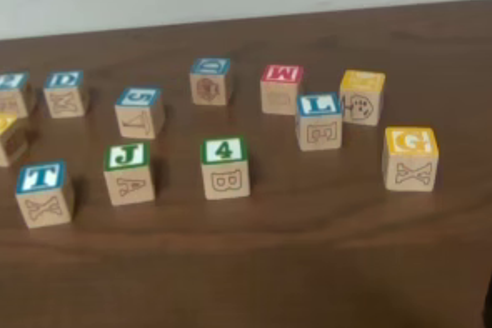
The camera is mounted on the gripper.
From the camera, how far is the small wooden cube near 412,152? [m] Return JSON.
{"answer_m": 0.338}
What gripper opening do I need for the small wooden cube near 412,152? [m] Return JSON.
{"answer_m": 0.033}
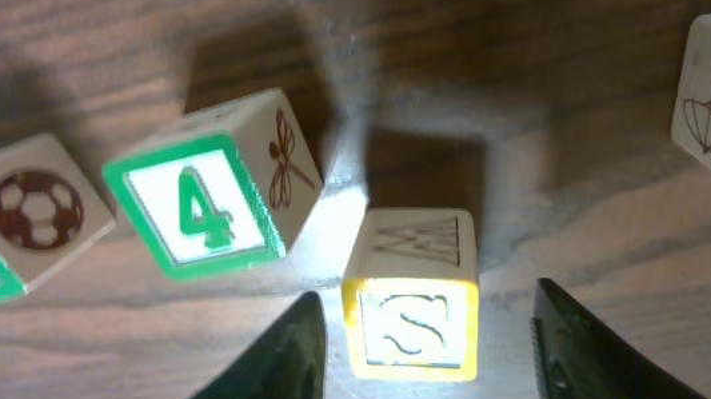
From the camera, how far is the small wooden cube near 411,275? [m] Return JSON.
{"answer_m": 0.091}
